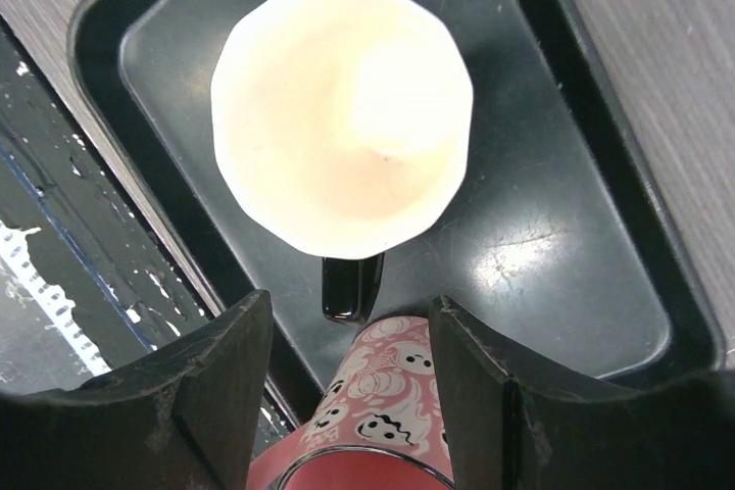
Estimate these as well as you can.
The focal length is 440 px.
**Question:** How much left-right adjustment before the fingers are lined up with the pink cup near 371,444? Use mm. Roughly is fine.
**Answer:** Right by 8 millimeters.

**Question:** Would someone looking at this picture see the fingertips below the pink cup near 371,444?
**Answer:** No.

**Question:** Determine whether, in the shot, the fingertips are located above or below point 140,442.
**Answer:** Above.

